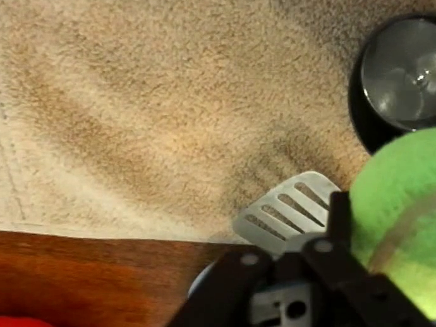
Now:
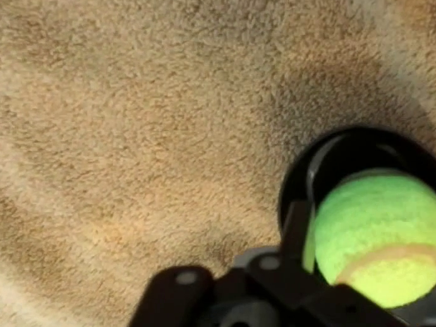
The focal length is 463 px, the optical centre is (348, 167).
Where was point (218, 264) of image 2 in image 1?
[286, 158]
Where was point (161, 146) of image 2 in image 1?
[221, 54]
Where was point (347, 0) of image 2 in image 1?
out of view
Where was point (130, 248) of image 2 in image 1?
[206, 151]
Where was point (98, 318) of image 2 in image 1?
[188, 215]
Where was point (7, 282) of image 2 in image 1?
[105, 191]
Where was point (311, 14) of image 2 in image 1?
out of view
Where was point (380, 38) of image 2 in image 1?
out of view
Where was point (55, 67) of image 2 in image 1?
out of view
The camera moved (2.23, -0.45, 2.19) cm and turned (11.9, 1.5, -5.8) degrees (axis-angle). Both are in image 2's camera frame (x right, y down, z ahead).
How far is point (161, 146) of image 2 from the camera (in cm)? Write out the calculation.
Same point in image 1: (221, 54)
Lens distortion: small
Corrected for the turn = (221, 54) rotated by (-11.9, -1.5, 5.8) degrees = (219, 139)
Shift in x = 219 - 161 = 58 px
Pixels from centre = 219 - 348 = -129 px
Depth = (focal length * move right - pixels from centre * move ahead) / shift = (463 * 2.23 - (-129) * 2.19) / 58 = (1032.49 - (-282.51)) / 58 = 1315 / 58 = 22.7 cm
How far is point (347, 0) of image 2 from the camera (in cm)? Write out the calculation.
Same point in image 1: out of view, so can't triangulate
Estimated depth: about 20.8 cm
